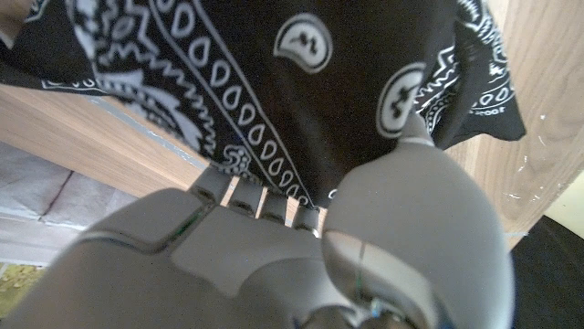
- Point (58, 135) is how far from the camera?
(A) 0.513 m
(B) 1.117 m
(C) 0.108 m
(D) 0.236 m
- (D) 0.236 m
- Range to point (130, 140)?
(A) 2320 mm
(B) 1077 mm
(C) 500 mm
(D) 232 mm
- (D) 232 mm
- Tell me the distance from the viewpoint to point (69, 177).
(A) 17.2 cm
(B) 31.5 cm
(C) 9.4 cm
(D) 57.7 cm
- (B) 31.5 cm
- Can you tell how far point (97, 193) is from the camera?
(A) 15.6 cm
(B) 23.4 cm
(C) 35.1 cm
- (C) 35.1 cm
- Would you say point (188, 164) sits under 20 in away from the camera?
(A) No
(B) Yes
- (B) Yes
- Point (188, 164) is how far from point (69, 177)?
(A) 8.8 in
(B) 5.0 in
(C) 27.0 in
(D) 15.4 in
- (A) 8.8 in
